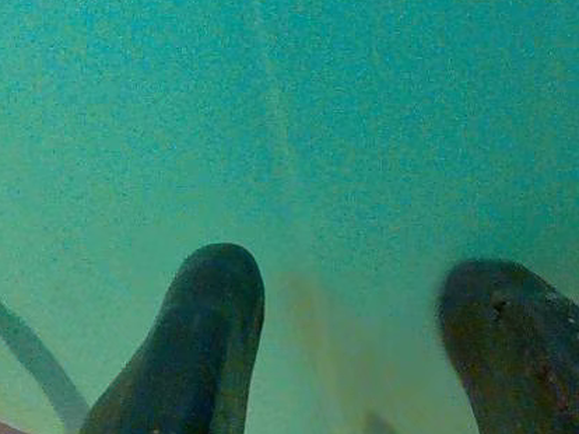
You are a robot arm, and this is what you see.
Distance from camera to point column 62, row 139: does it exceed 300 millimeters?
No
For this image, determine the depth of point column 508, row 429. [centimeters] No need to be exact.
8 centimeters
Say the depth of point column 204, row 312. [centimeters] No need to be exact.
7 centimeters
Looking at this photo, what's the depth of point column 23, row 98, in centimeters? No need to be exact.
15 centimeters
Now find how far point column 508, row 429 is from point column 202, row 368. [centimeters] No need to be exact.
5 centimeters
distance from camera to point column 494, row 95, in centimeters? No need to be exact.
9 centimeters
